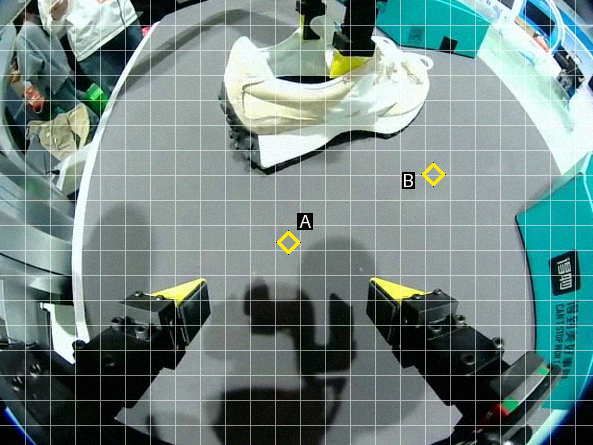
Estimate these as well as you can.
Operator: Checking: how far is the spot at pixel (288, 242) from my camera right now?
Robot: 21 cm.
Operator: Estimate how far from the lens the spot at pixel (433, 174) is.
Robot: 23 cm.
